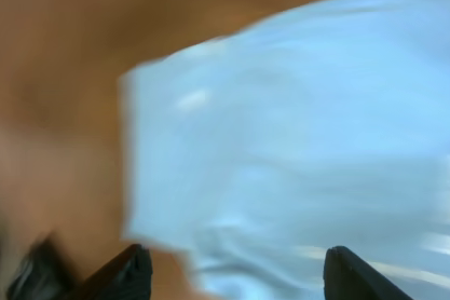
> Could you work out how far sideways the hand needs to shift to line up with the cloth at (365, 126)? Use a full sentence.
Measured sideways from the fingers, the position of the cloth at (365, 126) is 101 mm right.
> What forward advance puts the fingertips level with the cloth at (365, 126)? Use a full sentence.
In the gripper's forward direction, the gap from the tips to the cloth at (365, 126) measures 184 mm.
